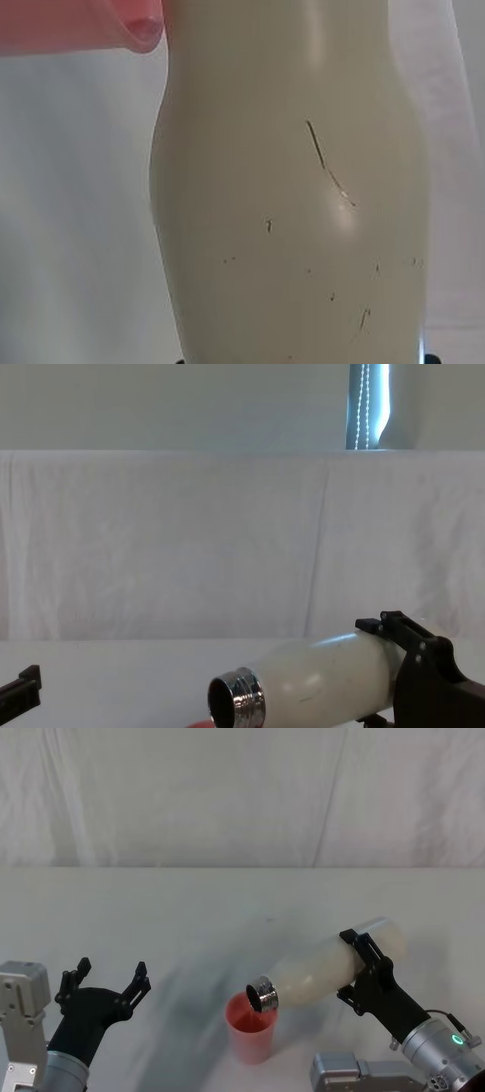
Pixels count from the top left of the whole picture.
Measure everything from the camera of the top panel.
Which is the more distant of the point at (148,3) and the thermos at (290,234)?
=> The point at (148,3).
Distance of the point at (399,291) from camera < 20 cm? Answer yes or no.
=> Yes.
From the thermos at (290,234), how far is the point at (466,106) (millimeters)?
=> 521 mm.
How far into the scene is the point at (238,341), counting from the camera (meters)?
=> 0.123 m.
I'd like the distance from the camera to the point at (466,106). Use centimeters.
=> 56.6 cm.
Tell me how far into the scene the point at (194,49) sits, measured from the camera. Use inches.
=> 4.2 in.
